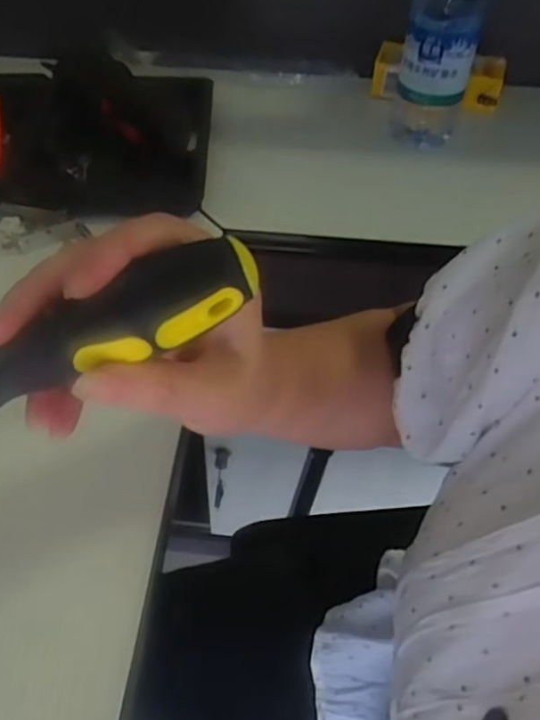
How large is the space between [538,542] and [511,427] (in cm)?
6.2

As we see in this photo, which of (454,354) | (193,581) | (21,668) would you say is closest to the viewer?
(21,668)

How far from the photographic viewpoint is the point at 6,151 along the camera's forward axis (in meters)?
0.540

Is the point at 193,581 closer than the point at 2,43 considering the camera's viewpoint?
Yes

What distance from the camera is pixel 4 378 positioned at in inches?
7.51

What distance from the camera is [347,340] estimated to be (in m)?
0.392

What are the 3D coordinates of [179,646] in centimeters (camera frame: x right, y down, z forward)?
(-8.2, 25.7, 57.2)

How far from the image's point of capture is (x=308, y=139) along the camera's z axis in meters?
0.621

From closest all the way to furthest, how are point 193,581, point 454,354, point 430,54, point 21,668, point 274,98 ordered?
1. point 21,668
2. point 454,354
3. point 430,54
4. point 193,581
5. point 274,98

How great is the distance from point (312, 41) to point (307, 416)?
0.552 meters

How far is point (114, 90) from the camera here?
0.545 meters

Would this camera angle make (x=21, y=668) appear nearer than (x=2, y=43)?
Yes

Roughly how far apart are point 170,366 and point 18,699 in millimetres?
203

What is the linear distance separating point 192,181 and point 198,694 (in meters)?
0.448

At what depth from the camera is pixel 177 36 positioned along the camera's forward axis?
2.280ft

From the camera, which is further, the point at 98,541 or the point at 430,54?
the point at 430,54

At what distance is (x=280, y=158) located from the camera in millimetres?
613

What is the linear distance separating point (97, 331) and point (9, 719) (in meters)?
0.216

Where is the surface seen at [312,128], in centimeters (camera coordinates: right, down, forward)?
(4.3, -23.6, 63.2)

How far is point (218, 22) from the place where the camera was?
672mm

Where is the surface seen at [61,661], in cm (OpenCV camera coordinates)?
(-10.3, 14.8, 30.9)

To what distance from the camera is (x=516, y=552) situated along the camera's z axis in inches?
10.26

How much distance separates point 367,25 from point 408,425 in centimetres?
53.7
